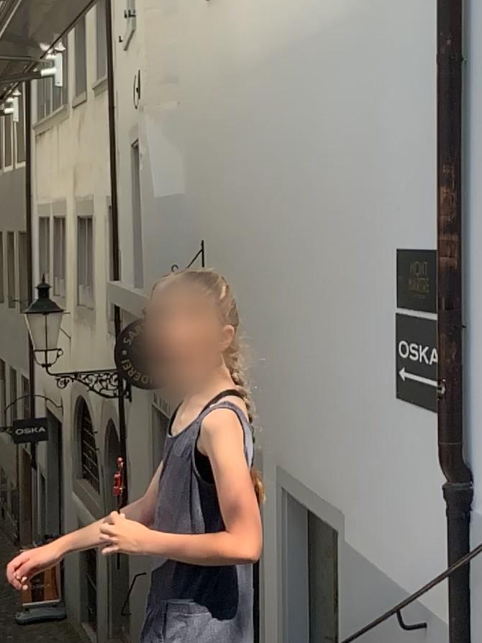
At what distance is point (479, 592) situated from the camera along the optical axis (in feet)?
14.7

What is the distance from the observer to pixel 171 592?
237cm

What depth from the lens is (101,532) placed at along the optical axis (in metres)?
2.48

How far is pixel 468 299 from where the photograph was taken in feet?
14.5

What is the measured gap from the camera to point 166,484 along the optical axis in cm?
239

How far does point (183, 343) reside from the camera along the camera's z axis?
2345 mm

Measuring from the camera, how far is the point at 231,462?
92.4 inches

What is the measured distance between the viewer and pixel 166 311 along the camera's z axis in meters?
2.35

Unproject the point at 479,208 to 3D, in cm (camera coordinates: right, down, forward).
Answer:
(90, -43, 431)

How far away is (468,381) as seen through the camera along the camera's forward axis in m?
4.47
